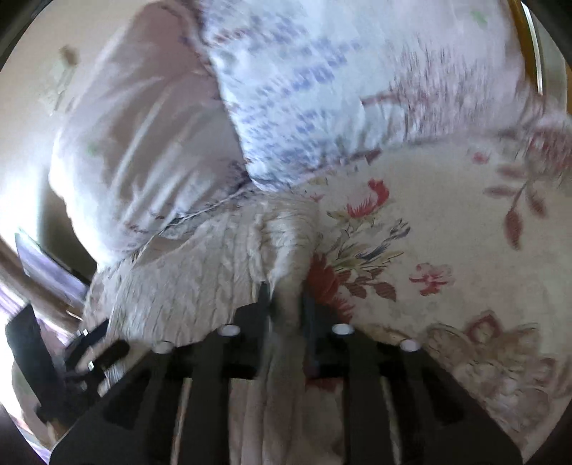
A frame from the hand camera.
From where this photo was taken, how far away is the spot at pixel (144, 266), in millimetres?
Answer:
approximately 210 mm
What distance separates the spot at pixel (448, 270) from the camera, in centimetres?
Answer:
approximately 11.7 cm
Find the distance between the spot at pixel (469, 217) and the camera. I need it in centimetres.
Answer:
approximately 12.4 cm
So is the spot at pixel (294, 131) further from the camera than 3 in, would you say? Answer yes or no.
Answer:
yes
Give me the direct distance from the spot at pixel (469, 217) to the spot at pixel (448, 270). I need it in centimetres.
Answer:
approximately 4.9 cm
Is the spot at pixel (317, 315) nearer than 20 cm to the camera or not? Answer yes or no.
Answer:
yes
